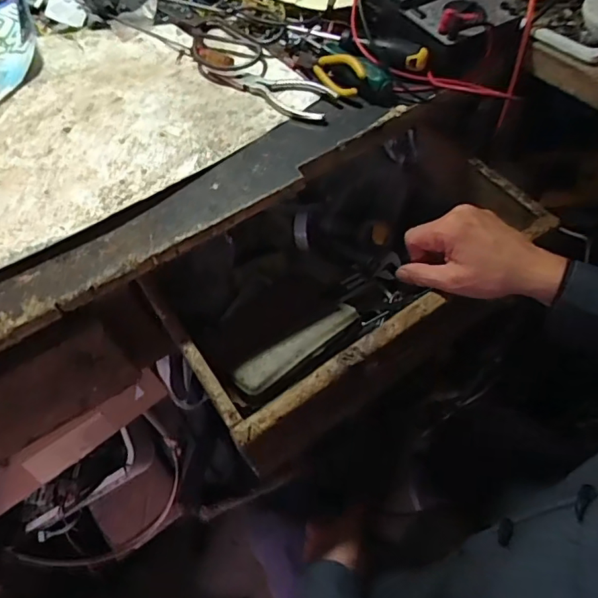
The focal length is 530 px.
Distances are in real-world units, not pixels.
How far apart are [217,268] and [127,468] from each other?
1.404 feet

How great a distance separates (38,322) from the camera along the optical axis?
0.443 m

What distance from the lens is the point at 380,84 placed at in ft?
1.770

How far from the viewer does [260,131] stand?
53.9 cm

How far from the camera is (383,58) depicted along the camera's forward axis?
556 millimetres

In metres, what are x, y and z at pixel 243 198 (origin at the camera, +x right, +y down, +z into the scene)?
(-0.051, -0.093, 0.493)

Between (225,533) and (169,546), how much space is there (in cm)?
11.5

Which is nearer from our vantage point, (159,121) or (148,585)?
(159,121)

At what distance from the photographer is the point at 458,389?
3.523ft

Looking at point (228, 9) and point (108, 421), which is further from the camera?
point (108, 421)

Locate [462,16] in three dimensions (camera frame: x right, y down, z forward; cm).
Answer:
(16.0, -27.7, 52.0)

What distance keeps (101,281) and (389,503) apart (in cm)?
83.5

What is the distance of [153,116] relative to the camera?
0.565 m

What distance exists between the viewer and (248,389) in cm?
53.0

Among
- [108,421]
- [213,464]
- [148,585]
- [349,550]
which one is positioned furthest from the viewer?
[148,585]

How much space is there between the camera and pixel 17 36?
2.089 ft

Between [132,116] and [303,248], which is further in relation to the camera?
[303,248]

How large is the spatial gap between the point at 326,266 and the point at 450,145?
0.207 meters

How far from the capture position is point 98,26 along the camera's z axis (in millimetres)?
635

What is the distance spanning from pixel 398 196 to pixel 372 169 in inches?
1.90

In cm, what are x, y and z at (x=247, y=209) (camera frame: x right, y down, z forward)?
(-4.8, -8.3, 48.9)

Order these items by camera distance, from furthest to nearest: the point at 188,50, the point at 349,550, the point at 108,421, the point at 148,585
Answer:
the point at 148,585 → the point at 108,421 → the point at 188,50 → the point at 349,550
